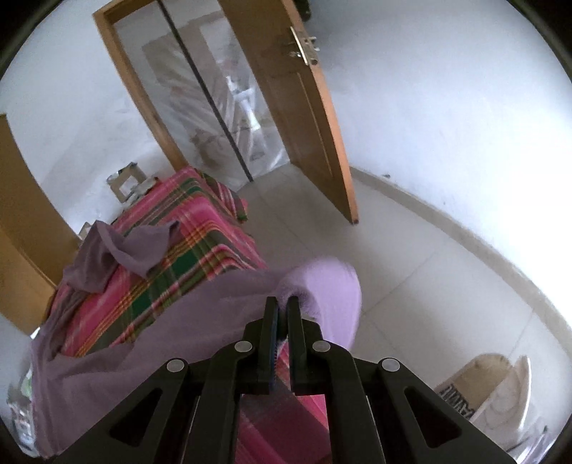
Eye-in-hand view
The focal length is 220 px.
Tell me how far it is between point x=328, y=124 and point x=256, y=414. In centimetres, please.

Around 91.6 centimetres

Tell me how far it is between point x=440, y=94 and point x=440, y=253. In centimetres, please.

Around 69.5 centimetres

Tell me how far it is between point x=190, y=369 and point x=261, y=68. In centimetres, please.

Around 154.9 centimetres

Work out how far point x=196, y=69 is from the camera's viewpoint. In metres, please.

Around 1.136 metres

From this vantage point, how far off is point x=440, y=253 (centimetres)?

Around 84.1 centimetres

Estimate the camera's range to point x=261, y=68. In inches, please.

Around 42.1 inches

